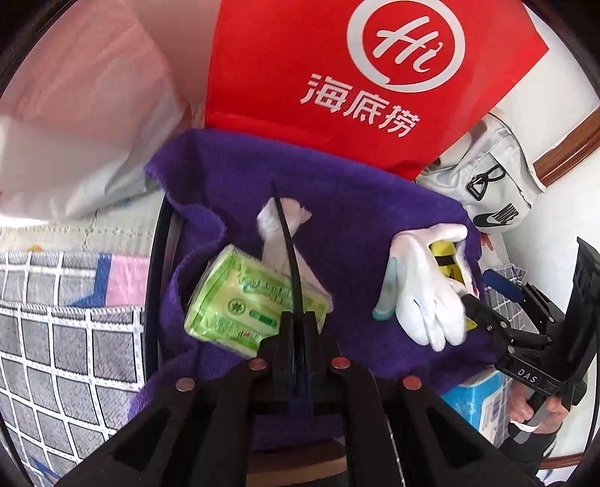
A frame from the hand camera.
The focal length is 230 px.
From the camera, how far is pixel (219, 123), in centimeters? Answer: 14.9
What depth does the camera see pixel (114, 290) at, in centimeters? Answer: 12.2
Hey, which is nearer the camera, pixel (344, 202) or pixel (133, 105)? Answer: pixel (133, 105)
